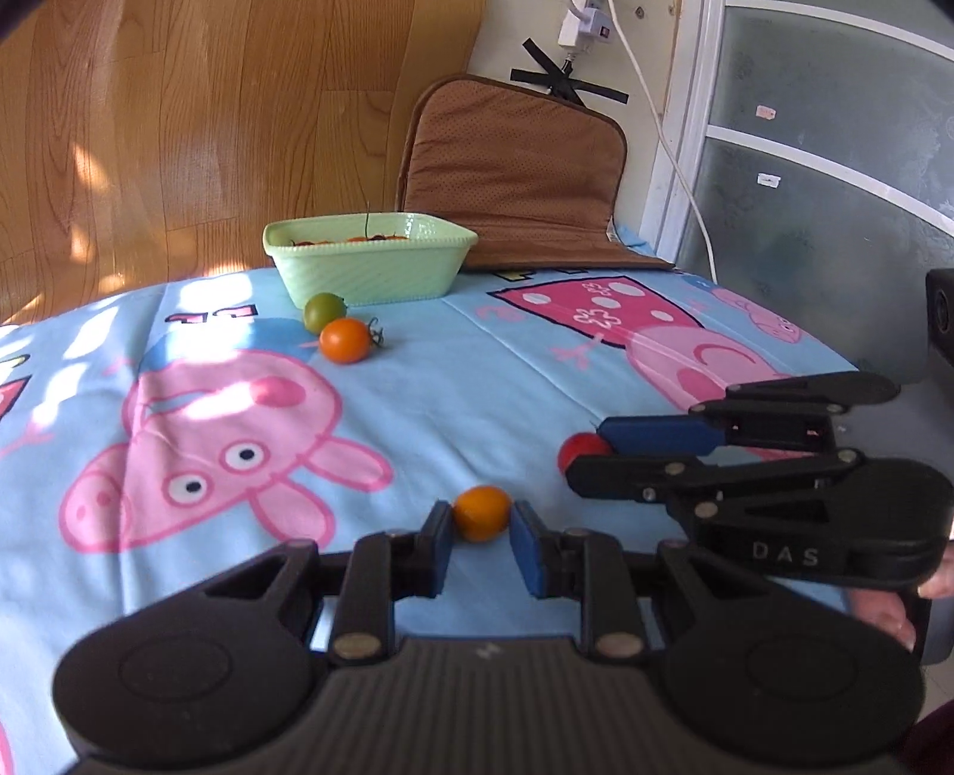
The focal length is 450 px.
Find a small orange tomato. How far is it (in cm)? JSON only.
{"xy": [482, 510], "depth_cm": 15.1}
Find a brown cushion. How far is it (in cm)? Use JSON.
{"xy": [524, 168], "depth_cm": 54.2}
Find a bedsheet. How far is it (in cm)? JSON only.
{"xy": [180, 428], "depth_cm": 18.4}
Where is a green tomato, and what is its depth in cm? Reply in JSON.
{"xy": [322, 307], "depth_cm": 27.0}
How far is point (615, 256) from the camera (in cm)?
55.6
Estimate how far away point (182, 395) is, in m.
0.21
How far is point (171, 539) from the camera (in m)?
0.13
